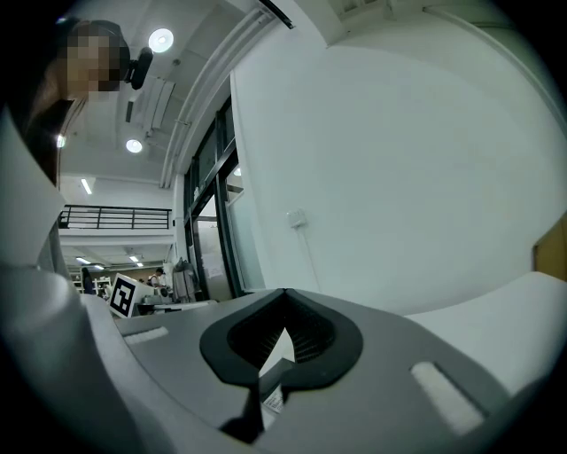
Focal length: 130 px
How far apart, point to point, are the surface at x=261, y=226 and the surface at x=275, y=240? 0.15 m
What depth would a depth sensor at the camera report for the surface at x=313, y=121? 0.65 m
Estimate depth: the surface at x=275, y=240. 0.83 m
